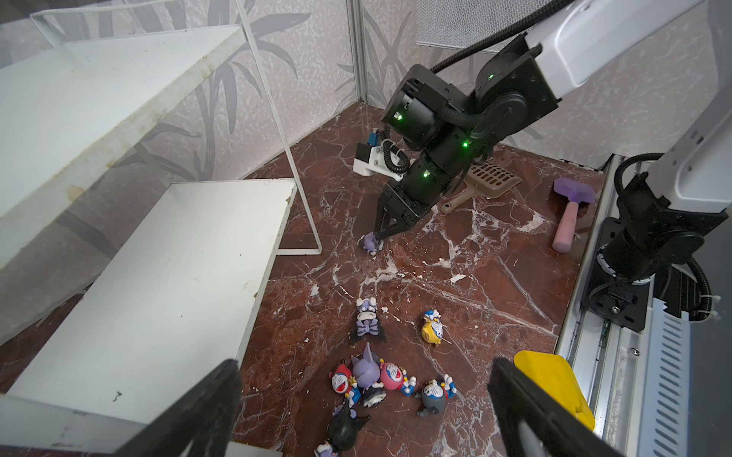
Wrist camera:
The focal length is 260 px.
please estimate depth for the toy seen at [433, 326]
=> Roughly 14.1 inches
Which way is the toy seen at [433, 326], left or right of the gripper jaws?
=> Right
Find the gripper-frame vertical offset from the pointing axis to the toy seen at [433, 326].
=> 7.4 inches down
